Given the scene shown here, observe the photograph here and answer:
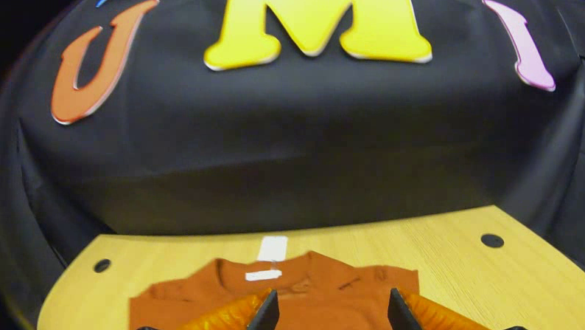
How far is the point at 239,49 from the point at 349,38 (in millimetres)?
163

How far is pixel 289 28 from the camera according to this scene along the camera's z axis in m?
0.302

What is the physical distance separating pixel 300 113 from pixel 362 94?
0.328ft

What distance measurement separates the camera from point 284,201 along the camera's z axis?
412mm

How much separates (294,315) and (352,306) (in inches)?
3.22

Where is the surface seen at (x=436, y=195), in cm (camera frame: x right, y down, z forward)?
(28.4, 6.1, 40.2)

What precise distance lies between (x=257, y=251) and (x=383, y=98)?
363mm

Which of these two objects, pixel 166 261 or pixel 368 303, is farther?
pixel 166 261

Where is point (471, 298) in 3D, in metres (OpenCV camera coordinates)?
(0.247, 0.209, 0.209)

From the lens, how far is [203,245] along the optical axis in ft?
1.370

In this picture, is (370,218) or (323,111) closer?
(323,111)

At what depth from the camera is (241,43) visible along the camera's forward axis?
315 millimetres

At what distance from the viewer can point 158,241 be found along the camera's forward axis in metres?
0.433

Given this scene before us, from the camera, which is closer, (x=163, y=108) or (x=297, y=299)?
(x=297, y=299)

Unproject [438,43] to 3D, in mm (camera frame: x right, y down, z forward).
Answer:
(222, -247, 290)

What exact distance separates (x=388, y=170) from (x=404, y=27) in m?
0.288

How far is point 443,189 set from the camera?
0.396 m

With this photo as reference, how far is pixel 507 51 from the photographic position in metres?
0.274

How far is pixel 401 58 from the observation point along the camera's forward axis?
0.308 m

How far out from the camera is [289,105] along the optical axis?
13.49 inches

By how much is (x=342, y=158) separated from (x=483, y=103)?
0.299 m
